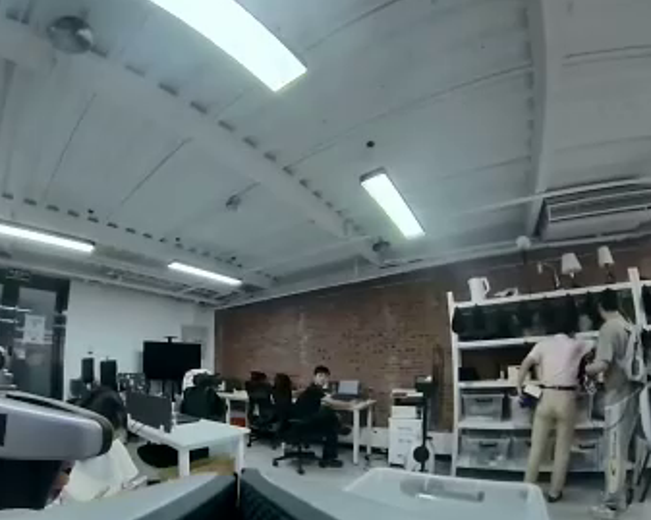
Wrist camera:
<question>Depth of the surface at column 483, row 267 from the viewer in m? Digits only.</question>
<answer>3.78</answer>
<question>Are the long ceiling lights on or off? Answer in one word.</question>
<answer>On</answer>
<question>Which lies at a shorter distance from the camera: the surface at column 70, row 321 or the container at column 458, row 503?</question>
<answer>container at column 458, row 503</answer>
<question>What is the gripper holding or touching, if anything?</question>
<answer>The gripper doesn't appear to be holding anything that can be seen.</answer>
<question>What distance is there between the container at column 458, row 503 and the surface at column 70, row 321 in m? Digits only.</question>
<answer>5.19</answer>
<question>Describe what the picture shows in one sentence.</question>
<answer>A workshop-like office with a brick wall, where two people stand at a white shelving unit on the right and others sit near desks on the left and in the middle.</answer>
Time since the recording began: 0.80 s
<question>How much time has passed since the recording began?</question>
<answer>0.80 s have passed since the recording began.</answer>
